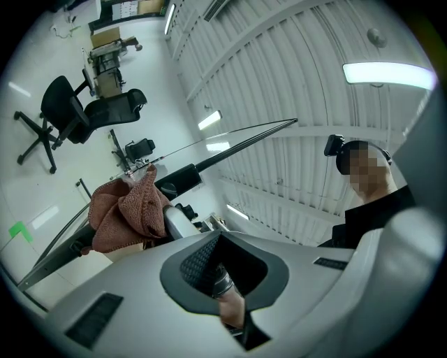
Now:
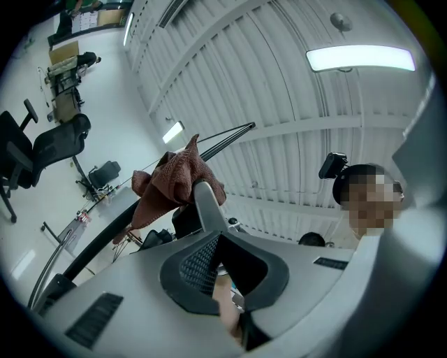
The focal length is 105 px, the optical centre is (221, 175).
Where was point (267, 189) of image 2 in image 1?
[291, 188]
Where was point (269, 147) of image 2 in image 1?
[300, 147]
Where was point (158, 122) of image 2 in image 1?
[196, 109]
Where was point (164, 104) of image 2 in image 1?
[203, 93]
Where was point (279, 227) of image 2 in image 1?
[293, 229]
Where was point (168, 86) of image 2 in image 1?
[210, 76]
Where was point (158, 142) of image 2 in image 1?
[192, 128]
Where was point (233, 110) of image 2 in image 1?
[271, 107]
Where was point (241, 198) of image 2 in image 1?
[263, 193]
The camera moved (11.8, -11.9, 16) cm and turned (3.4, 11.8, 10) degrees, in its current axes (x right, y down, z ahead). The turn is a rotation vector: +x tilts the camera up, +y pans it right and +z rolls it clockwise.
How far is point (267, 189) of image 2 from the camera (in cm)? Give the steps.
In image 1: (291, 188)
Lens distortion: too large to triangulate
Depth by eye: about 200.5 cm
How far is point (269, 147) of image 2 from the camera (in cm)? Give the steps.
In image 1: (300, 147)
Lens distortion: too large to triangulate
Depth by eye: about 150.8 cm
